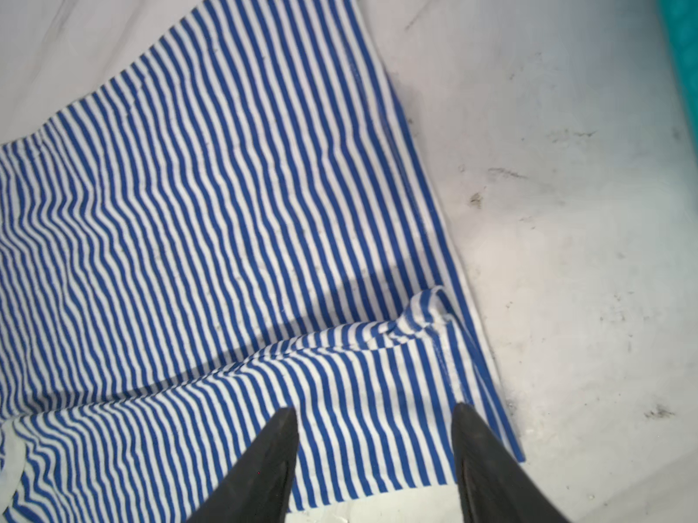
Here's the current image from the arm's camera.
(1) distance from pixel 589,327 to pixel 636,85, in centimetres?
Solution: 12.1 centimetres
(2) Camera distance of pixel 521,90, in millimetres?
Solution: 151 millimetres
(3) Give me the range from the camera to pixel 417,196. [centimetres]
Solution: 17.1 centimetres
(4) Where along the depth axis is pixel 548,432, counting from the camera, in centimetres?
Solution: 16.4 centimetres
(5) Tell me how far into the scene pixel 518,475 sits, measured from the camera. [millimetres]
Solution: 63 millimetres
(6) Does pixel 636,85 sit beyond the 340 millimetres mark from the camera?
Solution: no
